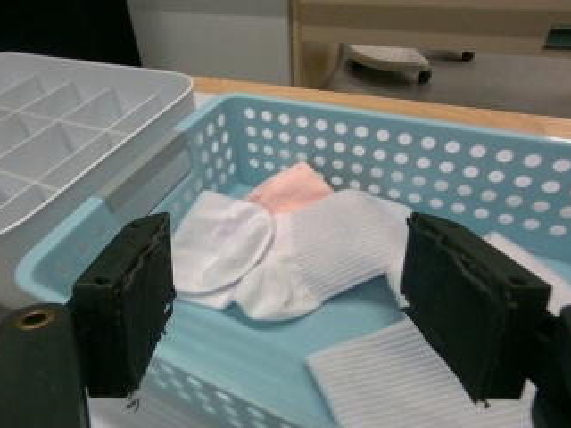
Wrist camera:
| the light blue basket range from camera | 239 mm |
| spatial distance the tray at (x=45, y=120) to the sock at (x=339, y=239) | 301 mm |
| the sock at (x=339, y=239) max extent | 135 mm |
